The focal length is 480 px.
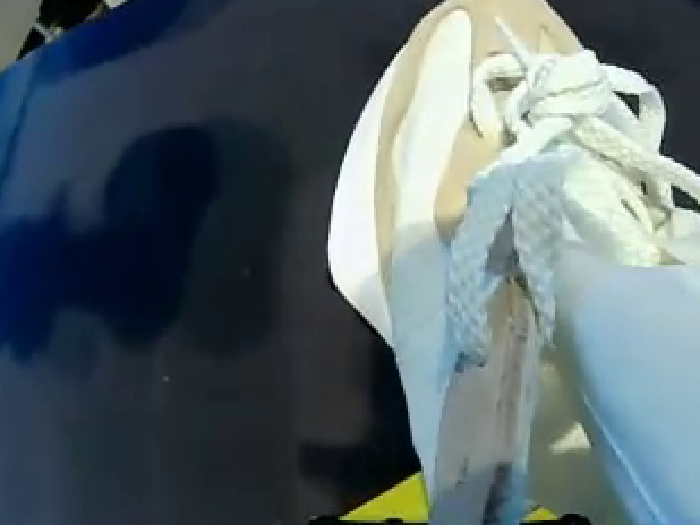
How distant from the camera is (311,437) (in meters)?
0.22

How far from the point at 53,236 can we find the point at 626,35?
39.9 centimetres

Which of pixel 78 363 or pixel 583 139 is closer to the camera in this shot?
pixel 583 139

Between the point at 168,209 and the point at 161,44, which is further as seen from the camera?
the point at 161,44

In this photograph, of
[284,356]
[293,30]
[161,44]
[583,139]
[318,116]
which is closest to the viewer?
[583,139]

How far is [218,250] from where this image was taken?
0.840 feet

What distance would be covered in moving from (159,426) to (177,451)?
1.8cm

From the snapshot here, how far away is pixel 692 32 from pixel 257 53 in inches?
10.52

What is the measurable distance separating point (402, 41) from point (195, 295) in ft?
0.59

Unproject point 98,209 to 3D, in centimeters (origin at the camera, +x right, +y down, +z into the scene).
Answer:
(-17.5, -3.7, 29.6)

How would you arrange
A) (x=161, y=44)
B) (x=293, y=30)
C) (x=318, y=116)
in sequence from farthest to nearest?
(x=161, y=44), (x=293, y=30), (x=318, y=116)

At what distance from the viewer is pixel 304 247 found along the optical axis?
24.1 centimetres

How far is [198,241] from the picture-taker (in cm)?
26.2

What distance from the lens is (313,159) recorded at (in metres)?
0.25

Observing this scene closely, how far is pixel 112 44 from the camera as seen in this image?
0.34 metres

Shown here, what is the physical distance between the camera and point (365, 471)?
0.680 ft

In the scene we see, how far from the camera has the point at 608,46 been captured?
21.7cm

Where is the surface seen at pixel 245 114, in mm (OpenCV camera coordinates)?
(-65, -87, 273)

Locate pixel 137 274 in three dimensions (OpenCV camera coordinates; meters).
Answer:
(-0.131, 0.006, 0.272)

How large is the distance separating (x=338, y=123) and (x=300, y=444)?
0.544 feet

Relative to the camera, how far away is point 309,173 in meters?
0.25

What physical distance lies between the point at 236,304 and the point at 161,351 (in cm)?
5.7

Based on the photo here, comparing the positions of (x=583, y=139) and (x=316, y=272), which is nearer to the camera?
(x=583, y=139)
